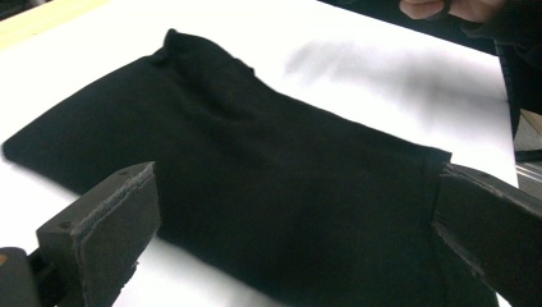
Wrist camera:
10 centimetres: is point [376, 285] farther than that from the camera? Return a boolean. true
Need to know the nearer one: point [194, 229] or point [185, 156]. point [194, 229]
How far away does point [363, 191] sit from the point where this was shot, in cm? 22.0 centimetres
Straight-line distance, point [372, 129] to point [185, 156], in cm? 17.2 centimetres
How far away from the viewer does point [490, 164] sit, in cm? 25.8 centimetres
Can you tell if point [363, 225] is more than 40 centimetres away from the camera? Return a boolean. false
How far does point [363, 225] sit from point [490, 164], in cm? 15.5 centimetres
